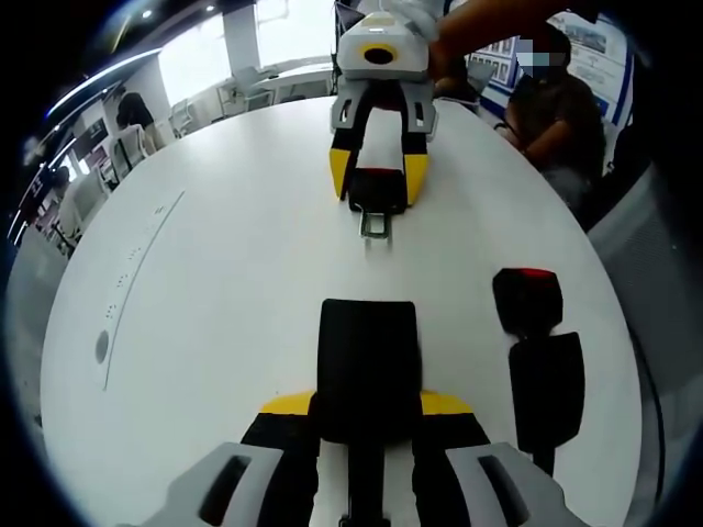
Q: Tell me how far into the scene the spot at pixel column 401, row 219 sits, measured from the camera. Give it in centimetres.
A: Approximately 20.0 centimetres.
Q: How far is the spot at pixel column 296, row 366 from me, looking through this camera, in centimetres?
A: Looks like 13.4 centimetres.
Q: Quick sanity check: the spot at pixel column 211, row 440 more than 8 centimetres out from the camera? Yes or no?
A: yes
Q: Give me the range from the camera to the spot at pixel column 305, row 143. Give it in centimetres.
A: Somewhere near 29.9 centimetres.
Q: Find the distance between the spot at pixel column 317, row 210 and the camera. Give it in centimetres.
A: 20.9 centimetres from the camera.
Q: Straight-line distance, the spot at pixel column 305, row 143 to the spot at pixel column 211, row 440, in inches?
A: 14.6 inches
